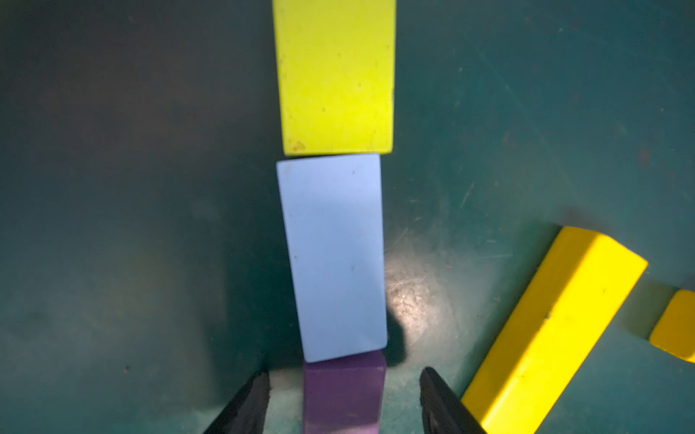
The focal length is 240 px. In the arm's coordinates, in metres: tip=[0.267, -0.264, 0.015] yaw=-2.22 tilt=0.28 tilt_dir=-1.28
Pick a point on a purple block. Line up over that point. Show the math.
Purple block: at (344, 395)
Spot straight below the gripper: (343, 368)
Offset right in the picture ≈ -0.002 m
Offset up in the picture ≈ 0.001 m
Picture right, in the arm's axes = (cos(yaw), sin(yaw)) = (cos(-2.22), sin(-2.22)) = (-0.605, -0.797)
Picture up, in the arm's axes = (-sin(yaw), cos(yaw)) = (0.797, -0.605)
Move = offset right × picture right + offset up × picture up = -0.002 × (-0.605, -0.797) + 0.001 × (0.797, -0.605) = (0.002, 0.001) m
New position = tip + move = (0.267, -0.264) + (0.002, 0.001) = (0.269, -0.263) m
Distance to move = √(0.002² + 0.001²) = 0.002 m
Already lined up (within 0.02 m)? 0.002 < 0.02, so yes
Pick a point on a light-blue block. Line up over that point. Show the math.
Light-blue block: at (335, 255)
Spot straight below the gripper: (343, 368)
Offset right in the picture ≈ -0.005 m
Offset up in the picture ≈ 0.048 m
Picture right, in the arm's axes = (cos(yaw), sin(yaw)) = (cos(-2.22), sin(-2.22)) = (-0.605, -0.797)
Picture up, in the arm's axes = (-sin(yaw), cos(yaw)) = (0.797, -0.605)
Move = offset right × picture right + offset up × picture up = -0.005 × (-0.605, -0.797) + 0.048 × (0.797, -0.605) = (0.041, -0.025) m
New position = tip + move = (0.267, -0.264) + (0.041, -0.025) = (0.308, -0.289) m
Distance to move = √(0.041² + (-0.025)²) = 0.048 m
Already lined up (within 0.02 m)? 0.048 ≥ 0.02, so no
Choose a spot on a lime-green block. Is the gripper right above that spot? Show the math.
Lime-green block: at (336, 75)
Spot straight below the gripper: (343, 368)
Offset right in the picture ≈ -0.005 m
Offset up in the picture ≈ 0.092 m
Picture right, in the arm's axes = (cos(yaw), sin(yaw)) = (cos(-2.22), sin(-2.22)) = (-0.605, -0.797)
Picture up, in the arm's axes = (-sin(yaw), cos(yaw)) = (0.797, -0.605)
Move = offset right × picture right + offset up × picture up = -0.005 × (-0.605, -0.797) + 0.092 × (0.797, -0.605) = (0.076, -0.052) m
New position = tip + move = (0.267, -0.264) + (0.076, -0.052) = (0.343, -0.316) m
Distance to move = √(0.076² + (-0.052)²) = 0.092 m
Lined up (within 0.02 m)? 0.092 ≥ 0.02, so no
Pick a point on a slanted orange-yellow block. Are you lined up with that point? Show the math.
Slanted orange-yellow block: at (552, 330)
Spot straight below the gripper: (343, 368)
Offset right in the picture ≈ 0.082 m
Offset up in the picture ≈ 0.013 m
Picture right, in the arm's axes = (cos(yaw), sin(yaw)) = (cos(-2.22), sin(-2.22)) = (-0.605, -0.797)
Picture up, in the arm's axes = (-sin(yaw), cos(yaw)) = (0.797, -0.605)
Move = offset right × picture right + offset up × picture up = 0.082 × (-0.605, -0.797) + 0.013 × (0.797, -0.605) = (-0.039, -0.073) m
New position = tip + move = (0.267, -0.264) + (-0.039, -0.073) = (0.228, -0.337) m
Distance to move = √((-0.039)² + (-0.073)²) = 0.083 m
Lined up (within 0.02 m)? 0.083 ≥ 0.02, so no
